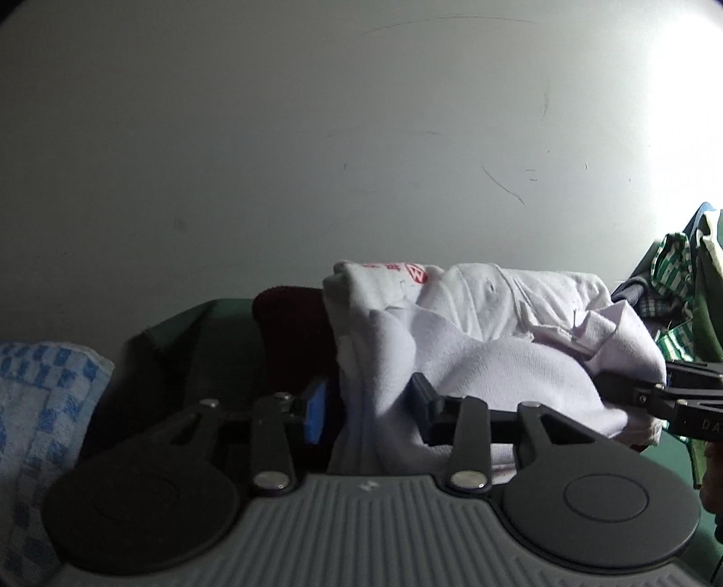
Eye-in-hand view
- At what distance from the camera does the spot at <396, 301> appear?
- That's 191 millimeters.
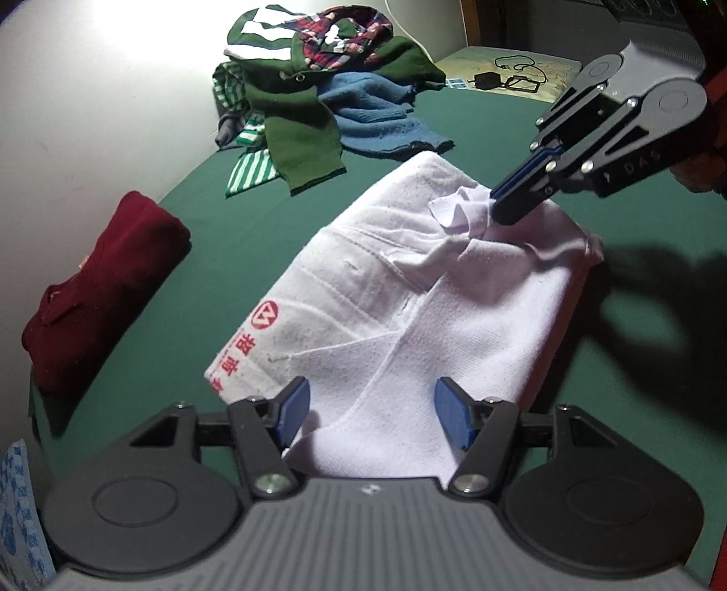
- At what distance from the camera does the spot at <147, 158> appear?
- That's 440 millimeters.
